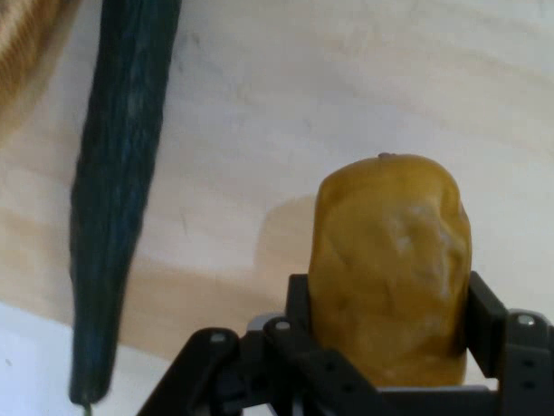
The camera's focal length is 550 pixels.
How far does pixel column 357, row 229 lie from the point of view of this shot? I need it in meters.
0.157 meters
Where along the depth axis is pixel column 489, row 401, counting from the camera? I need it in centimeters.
10.7 centimeters
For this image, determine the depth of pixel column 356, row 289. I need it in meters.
0.157 meters
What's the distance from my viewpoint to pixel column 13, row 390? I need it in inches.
10.9 inches
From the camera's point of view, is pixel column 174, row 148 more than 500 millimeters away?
No
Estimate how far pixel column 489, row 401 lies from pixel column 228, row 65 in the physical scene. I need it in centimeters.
23.3 centimeters
